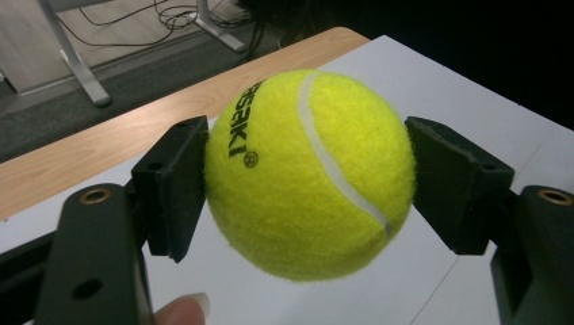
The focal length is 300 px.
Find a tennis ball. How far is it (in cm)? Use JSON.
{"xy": [309, 159], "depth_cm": 6.3}
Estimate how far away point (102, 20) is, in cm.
191.8
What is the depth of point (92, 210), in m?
0.067
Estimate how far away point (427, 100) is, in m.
0.436
